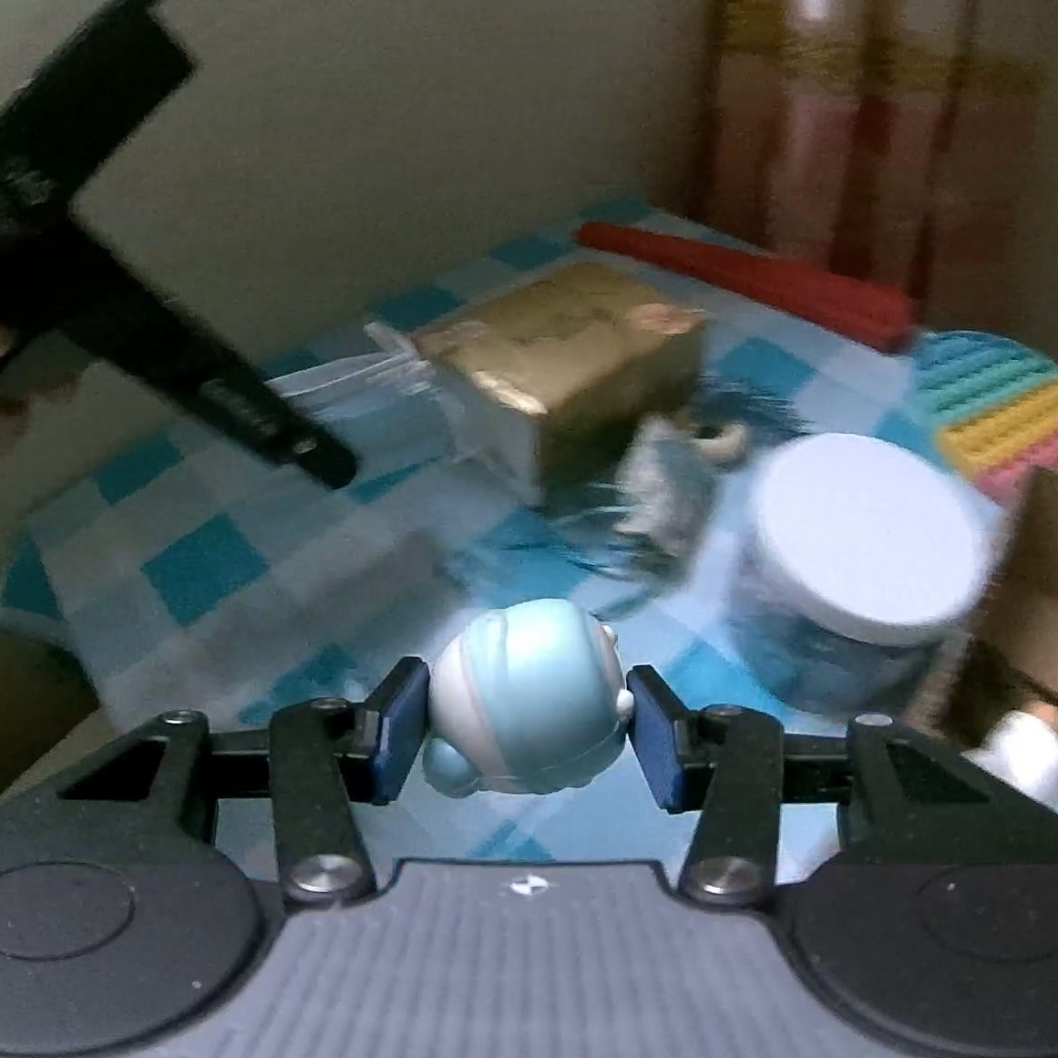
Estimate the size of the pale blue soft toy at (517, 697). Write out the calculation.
Physical size ≈ 3.9 cm
Edges: (429, 701), (629, 692)
Apparent size = √((629 − 429)² + (701 − 692)²) = 200 px
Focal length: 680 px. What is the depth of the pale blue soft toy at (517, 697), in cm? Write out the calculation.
Depth = focal length × physical size ÷ apparent size = 680 × 3.9 ÷ 200 = 13.3 cm
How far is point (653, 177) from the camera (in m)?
0.619
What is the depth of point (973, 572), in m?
0.216
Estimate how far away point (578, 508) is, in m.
0.332
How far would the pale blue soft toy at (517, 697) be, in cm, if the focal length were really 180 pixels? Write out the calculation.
Depth = focal length × physical size ÷ apparent size = 180 × 3.9 ÷ 200 = 3.5 cm
